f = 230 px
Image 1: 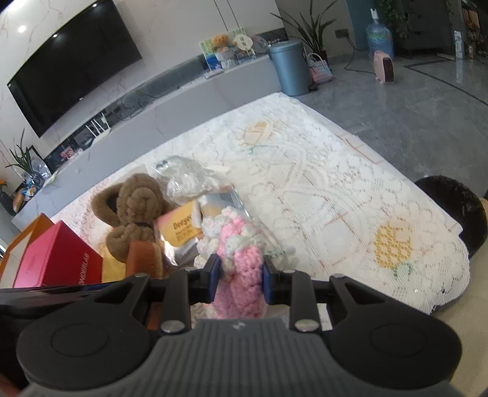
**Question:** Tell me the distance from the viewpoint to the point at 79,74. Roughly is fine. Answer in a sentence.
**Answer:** That's 4 ft.

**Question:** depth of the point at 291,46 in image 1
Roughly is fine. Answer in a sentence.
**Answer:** The camera is 4 ft from the point at 291,46 in image 1.

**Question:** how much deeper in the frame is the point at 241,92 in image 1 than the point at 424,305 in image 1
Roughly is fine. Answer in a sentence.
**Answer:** The point at 241,92 in image 1 is 5 ft farther back.

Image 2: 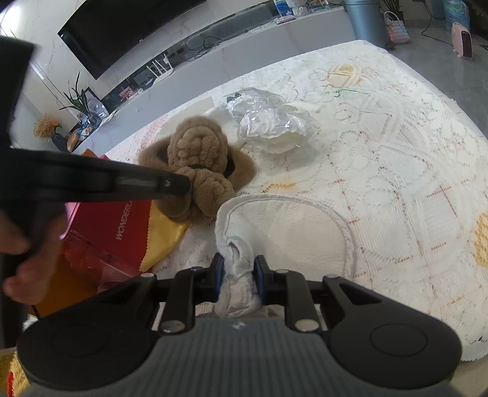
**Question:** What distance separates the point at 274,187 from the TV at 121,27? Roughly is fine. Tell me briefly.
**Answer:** Estimated: 7 ft.

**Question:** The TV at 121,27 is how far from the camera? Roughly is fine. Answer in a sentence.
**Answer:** The TV at 121,27 sits about 4 ft away.

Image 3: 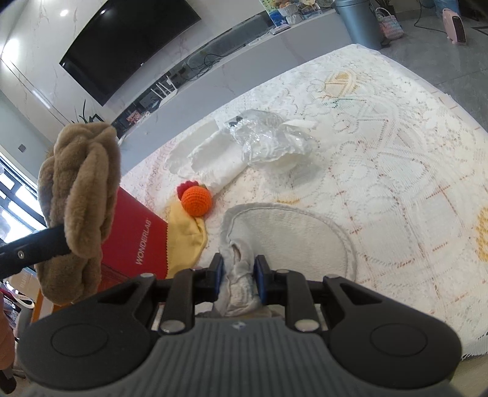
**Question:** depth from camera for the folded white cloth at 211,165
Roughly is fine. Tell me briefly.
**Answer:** Somewhere near 1 ft.

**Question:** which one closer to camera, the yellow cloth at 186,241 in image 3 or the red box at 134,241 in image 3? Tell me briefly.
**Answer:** the red box

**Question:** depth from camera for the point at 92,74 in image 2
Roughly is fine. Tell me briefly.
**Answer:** Maybe 5 ft.

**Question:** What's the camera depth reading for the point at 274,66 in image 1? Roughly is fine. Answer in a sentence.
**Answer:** It's roughly 5 ft from the lens.

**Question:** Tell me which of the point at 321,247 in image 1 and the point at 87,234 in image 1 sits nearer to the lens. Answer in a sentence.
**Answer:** It looks like the point at 321,247 in image 1 is nearer.

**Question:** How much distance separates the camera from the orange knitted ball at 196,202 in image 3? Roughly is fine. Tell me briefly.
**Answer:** Roughly 1 ft.

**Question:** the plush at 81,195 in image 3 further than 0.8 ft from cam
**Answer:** No.

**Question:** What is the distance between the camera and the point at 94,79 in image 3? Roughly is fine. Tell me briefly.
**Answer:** Roughly 5 ft from the viewpoint.

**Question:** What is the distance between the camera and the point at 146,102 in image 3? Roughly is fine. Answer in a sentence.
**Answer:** I'd estimate 6 ft.

